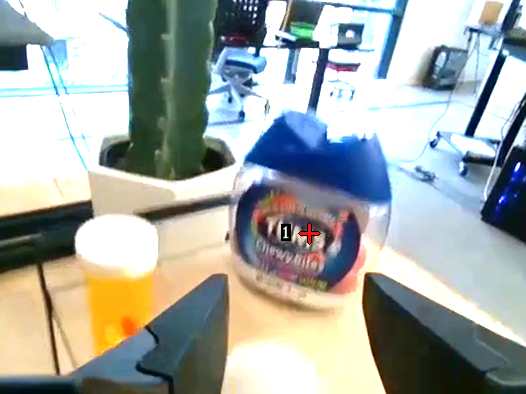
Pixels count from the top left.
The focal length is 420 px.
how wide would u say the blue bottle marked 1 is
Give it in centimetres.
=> Around 7.5 cm
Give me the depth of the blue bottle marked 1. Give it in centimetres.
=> Around 18.8 cm
